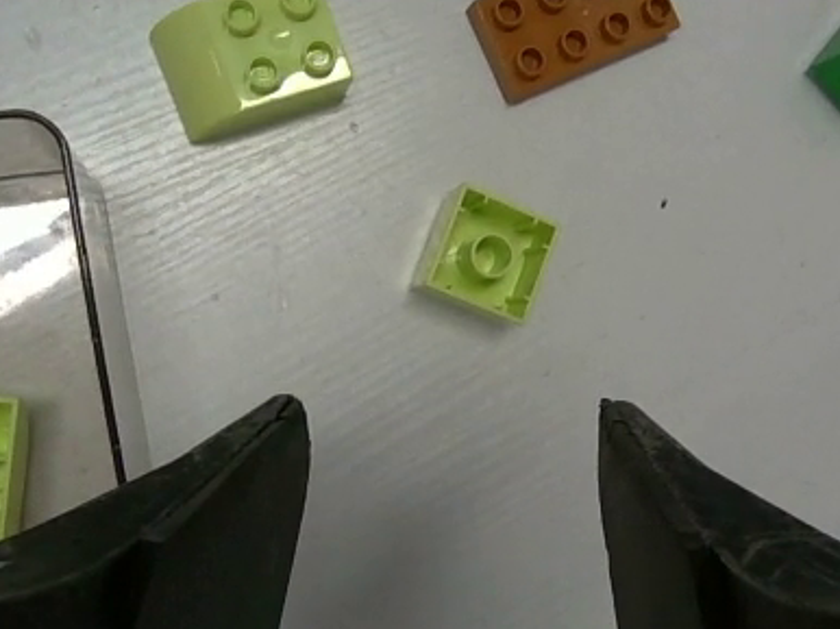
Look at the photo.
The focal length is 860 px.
If this photo were printed and then turned round through a full circle, which side would the studs-up lime square at <251, 55> be on, left or right? -> left
For an arm entering from the left edge of the camera's view, which of the studs-up lime square at <251, 55> or the orange-brown lego at <599, 9> is first in line? -> the studs-up lime square
To bring the orange-brown lego at <599, 9> and the gripper together by moving only the orange-brown lego at <599, 9>, which way should it go in the camera view: left or right? -> left
